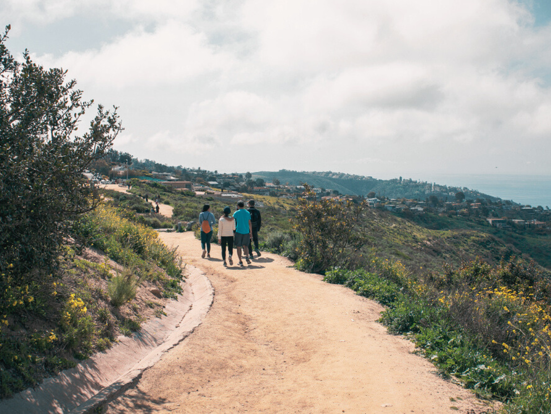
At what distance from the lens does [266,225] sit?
96.2 feet

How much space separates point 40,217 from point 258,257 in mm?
8685

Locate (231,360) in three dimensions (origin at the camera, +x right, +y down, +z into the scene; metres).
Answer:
(-0.57, 1.99, 4.84)

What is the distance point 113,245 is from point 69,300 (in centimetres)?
323

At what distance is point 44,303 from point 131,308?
59.8 inches

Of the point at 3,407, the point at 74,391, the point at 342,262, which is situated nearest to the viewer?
the point at 3,407

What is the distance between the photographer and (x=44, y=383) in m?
3.32

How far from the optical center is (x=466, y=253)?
52453 mm

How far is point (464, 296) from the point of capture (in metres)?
5.63

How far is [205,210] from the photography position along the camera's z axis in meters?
11.3

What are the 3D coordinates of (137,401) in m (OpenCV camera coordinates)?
(-1.34, 1.89, 3.62)

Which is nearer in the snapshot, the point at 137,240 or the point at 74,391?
the point at 74,391

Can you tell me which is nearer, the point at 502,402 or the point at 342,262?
the point at 502,402

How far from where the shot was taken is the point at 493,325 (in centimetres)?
499

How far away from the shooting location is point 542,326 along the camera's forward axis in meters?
5.36

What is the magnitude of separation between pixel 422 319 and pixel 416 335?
403 mm

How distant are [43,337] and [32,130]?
6.83 feet

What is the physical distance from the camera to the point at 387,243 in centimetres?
3846

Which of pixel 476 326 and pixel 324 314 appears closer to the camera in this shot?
pixel 476 326

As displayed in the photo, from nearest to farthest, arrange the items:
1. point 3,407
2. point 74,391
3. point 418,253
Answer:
point 3,407, point 74,391, point 418,253

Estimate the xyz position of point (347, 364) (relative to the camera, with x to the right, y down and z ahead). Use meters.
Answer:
(0.86, 1.88, 4.43)

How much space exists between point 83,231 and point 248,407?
11.4 ft

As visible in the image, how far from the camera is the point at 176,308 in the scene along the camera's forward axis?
6.52 meters
